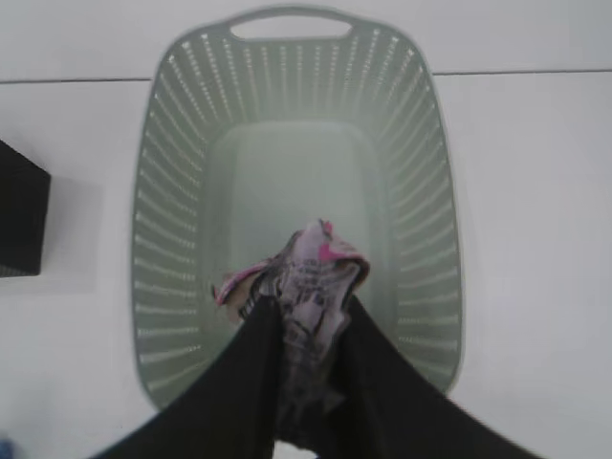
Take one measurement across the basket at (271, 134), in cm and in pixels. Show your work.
True size ≈ 16.2 cm
Edge pixels: (134, 212), (453, 193)
Size in the image = √((453 − 134)² + (212 − 193)²) = 320 px
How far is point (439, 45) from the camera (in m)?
0.365
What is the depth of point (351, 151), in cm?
33.8
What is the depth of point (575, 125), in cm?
34.8
